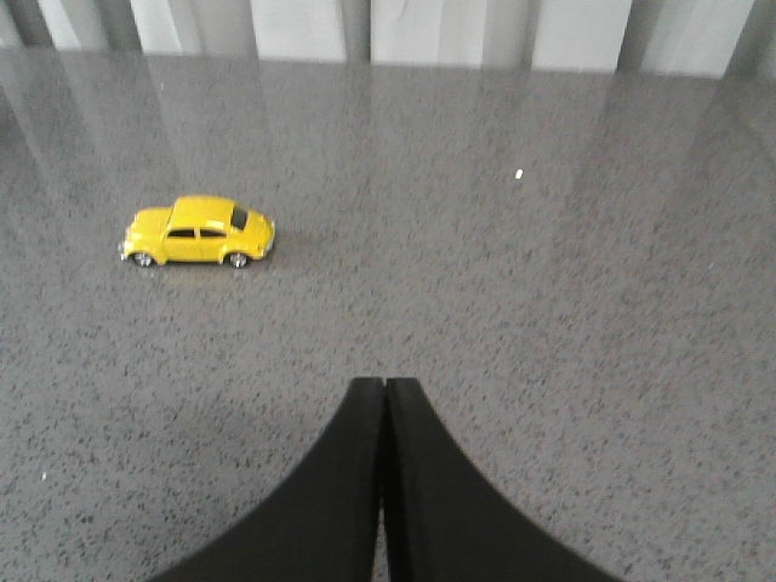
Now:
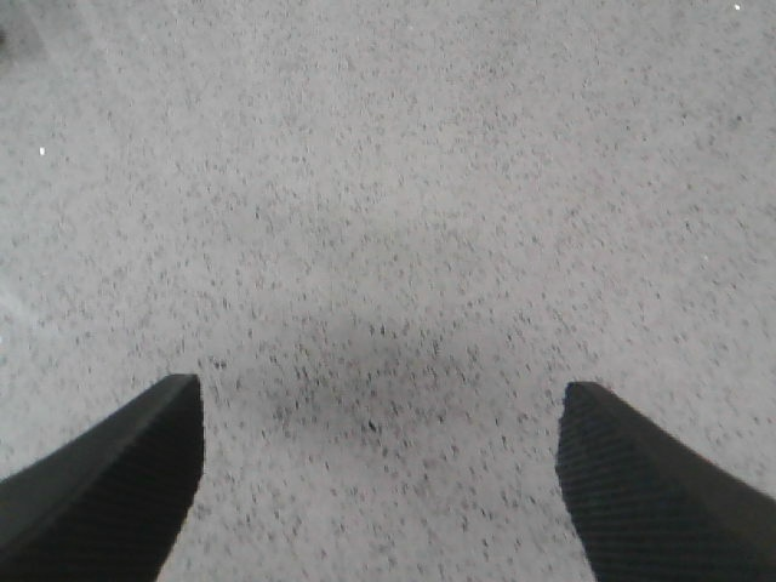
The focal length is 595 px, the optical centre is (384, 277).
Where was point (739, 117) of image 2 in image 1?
[530, 251]
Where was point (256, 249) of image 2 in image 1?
[124, 405]
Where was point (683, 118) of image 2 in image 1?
[488, 256]
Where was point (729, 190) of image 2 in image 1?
[530, 308]
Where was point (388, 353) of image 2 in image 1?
[252, 484]
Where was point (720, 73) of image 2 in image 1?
[513, 221]
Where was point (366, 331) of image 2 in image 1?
[231, 466]
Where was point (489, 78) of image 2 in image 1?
[332, 239]
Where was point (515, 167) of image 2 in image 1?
[359, 308]
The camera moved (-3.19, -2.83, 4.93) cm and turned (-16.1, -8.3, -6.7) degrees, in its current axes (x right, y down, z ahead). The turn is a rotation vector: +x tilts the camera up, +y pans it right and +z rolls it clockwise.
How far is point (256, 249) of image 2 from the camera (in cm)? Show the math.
Match in image 1: (124, 405)
Lens distortion: small
With the camera's turn undone = (124, 405) rotated by (16.1, 8.3, 6.7) degrees = (221, 209)
Disparity in y = 209 - 249 = -40 px
Pixels from centre = 209 - 277 = -68 px
Depth = (focal length * move down - pixels from centre * move ahead) / disparity = (595 * (-2.83) - (-68) * 4.93) / (-40) = (-1683.85 - (-335.24)) / (-40) = -1348.61 / (-40) = 33.7 cm
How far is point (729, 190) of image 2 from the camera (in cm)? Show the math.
Match in image 1: (530, 308)
Lens distortion: small
With the camera's turn undone = (530, 308) rotated by (16.1, 8.3, 6.7) degrees = (635, 160)
Disparity in x = 635 - 729 = -94 px
Pixels from centre = 635 - 384 = 251 px
Depth = (focal length * move right - pixels from centre * move ahead) / disparity = (595 * (-3.19) - 251 * 4.93) / (-94) = (-1898.05 - 1237.43) / (-94) = -3135.48 / (-94) = 33.4 cm
